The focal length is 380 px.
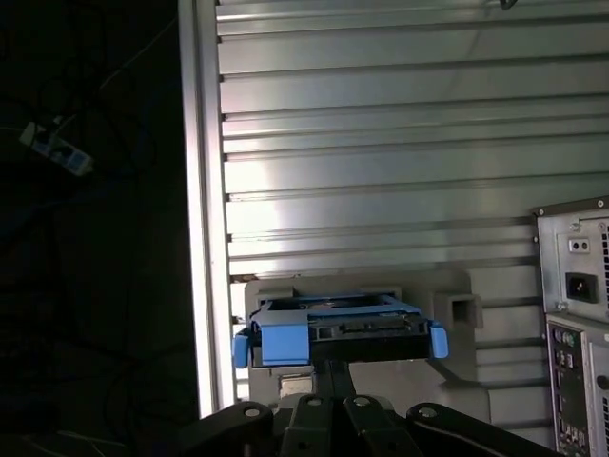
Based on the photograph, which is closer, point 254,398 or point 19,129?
point 254,398

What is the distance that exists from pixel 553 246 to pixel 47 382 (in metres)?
1.41

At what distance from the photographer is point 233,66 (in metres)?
0.37

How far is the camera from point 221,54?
0.37 metres

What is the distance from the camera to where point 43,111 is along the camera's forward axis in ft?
3.89

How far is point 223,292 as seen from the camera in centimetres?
36.4

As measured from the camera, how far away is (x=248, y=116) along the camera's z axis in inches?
14.60

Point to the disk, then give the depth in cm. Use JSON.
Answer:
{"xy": [366, 331], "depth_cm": 21.1}

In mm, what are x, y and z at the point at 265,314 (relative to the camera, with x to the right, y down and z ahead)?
(-25, 52, 242)

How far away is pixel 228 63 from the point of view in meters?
0.37

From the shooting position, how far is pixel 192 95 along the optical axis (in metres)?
0.37

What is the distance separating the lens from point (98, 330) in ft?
3.87

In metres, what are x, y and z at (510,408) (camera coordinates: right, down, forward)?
(0.200, 0.170, 0.362)

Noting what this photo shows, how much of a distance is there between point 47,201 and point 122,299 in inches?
15.43

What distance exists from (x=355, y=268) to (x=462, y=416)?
26.3 centimetres

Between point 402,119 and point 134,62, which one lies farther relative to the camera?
point 134,62

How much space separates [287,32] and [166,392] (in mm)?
1153

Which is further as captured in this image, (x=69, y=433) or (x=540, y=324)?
(x=69, y=433)
